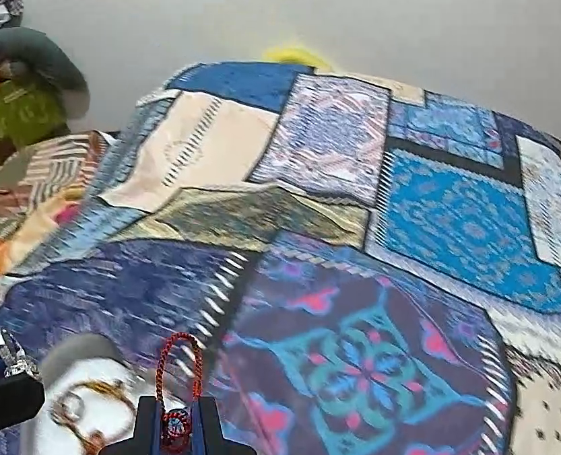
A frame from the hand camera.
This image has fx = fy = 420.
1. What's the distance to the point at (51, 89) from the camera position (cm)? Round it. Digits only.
152
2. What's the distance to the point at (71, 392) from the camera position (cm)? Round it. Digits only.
21
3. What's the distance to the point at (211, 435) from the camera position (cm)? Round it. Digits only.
9
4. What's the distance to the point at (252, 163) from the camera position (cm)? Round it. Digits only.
58
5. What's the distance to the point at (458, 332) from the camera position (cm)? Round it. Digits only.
28
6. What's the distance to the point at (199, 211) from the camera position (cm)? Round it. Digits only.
43
